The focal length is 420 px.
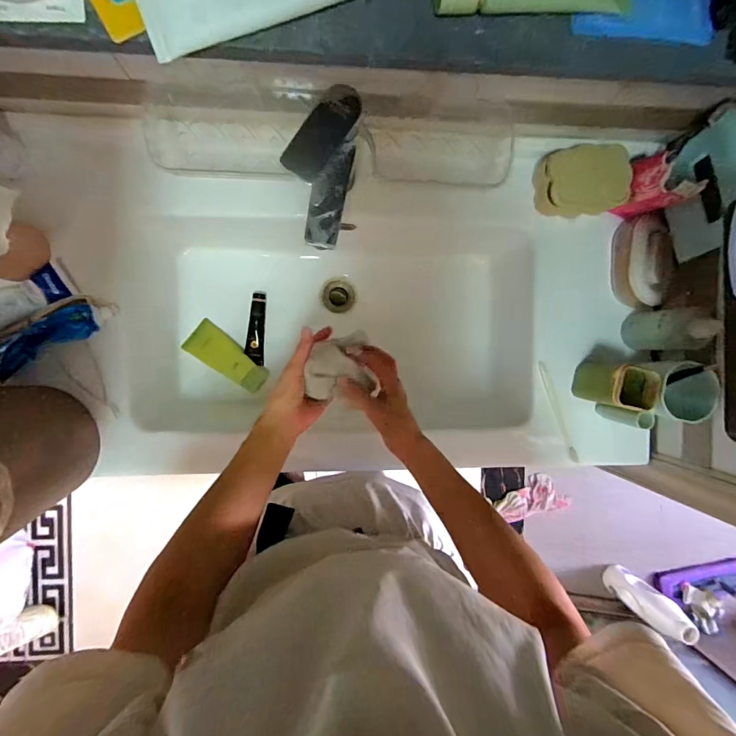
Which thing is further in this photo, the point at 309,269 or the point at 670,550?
the point at 670,550

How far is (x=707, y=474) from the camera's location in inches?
22.74

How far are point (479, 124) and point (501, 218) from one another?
0.138m

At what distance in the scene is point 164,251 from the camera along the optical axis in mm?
658

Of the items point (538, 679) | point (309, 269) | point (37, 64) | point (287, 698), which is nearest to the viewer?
point (287, 698)

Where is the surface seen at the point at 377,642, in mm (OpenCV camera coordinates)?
(6, 170, 258)

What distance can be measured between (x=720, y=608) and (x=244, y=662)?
1.686 m

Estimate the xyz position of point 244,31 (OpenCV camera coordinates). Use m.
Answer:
(-0.080, -0.219, 0.270)

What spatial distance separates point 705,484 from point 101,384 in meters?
0.869

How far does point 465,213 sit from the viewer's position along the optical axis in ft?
2.243

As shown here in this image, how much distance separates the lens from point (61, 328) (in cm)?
57.5

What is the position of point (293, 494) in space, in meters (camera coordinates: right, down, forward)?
(-0.093, 0.157, 0.516)

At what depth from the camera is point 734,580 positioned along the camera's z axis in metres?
1.324

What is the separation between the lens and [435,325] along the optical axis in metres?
0.806

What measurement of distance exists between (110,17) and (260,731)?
1.389ft

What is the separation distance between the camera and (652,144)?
619 mm

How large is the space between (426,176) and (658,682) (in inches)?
25.90

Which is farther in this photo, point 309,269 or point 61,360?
point 309,269

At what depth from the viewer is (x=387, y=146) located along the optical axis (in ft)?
2.122

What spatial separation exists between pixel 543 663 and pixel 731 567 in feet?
5.116

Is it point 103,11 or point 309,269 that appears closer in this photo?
point 103,11

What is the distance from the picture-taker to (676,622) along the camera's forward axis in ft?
3.646

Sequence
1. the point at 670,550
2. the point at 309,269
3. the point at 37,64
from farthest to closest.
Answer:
1. the point at 670,550
2. the point at 309,269
3. the point at 37,64
